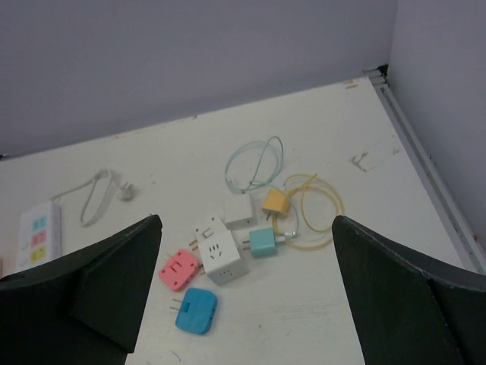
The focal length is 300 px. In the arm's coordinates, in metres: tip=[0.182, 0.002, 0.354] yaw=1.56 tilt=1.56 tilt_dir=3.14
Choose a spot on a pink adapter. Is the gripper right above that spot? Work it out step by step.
Pink adapter: pixel (180, 270)
Where the gripper would land: (309, 353)
Gap right in the picture ≈ -0.203 m
Gap up in the picture ≈ 0.133 m
Picture right, in the arm's axes = (cos(yaw), sin(yaw)) = (cos(1.56), sin(1.56)) = (0.011, 1.000)
Picture up, in the arm's axes = (-sin(yaw), cos(yaw)) = (-1.000, 0.011)
Move = gap right · picture right + gap up · picture up = -0.203 · (0.011, 1.000) + 0.133 · (-1.000, 0.011) = (-0.135, -0.202) m
New position = tip + move = (0.182, 0.002) + (-0.135, -0.202) = (0.047, -0.200) m
Distance to move = √((-0.135)² + (-0.202)²) = 0.243 m
Lined up (within 0.02 m)? 0.243 ≥ 0.02, so no
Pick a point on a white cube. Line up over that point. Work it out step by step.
White cube: pixel (220, 251)
Where the gripper would land: (309, 353)
Gap right in the picture ≈ -0.116 m
Gap up in the picture ≈ 0.137 m
Picture right, in the arm's axes = (cos(yaw), sin(yaw)) = (cos(1.56), sin(1.56)) = (0.011, 1.000)
Picture up, in the arm's axes = (-sin(yaw), cos(yaw)) = (-1.000, 0.011)
Move = gap right · picture right + gap up · picture up = -0.116 · (0.011, 1.000) + 0.137 · (-1.000, 0.011) = (-0.138, -0.114) m
New position = tip + move = (0.182, 0.002) + (-0.138, -0.114) = (0.044, -0.112) m
Distance to move = √((-0.138)² + (-0.114)²) = 0.179 m
Lined up before the move (within 0.02 m)? 0.179 ≥ 0.02, so no
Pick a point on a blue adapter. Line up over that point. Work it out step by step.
Blue adapter: pixel (196, 310)
Where the gripper would land: (309, 353)
Gap right in the picture ≈ -0.167 m
Gap up in the picture ≈ 0.063 m
Picture right, in the arm's axes = (cos(yaw), sin(yaw)) = (cos(1.56), sin(1.56)) = (0.011, 1.000)
Picture up, in the arm's axes = (-sin(yaw), cos(yaw)) = (-1.000, 0.011)
Move = gap right · picture right + gap up · picture up = -0.167 · (0.011, 1.000) + 0.063 · (-1.000, 0.011) = (-0.065, -0.166) m
New position = tip + move = (0.182, 0.002) + (-0.065, -0.166) = (0.117, -0.164) m
Distance to move = √((-0.065)² + (-0.166)²) = 0.178 m
Lined up before the move (within 0.02 m)? 0.178 ≥ 0.02, so no
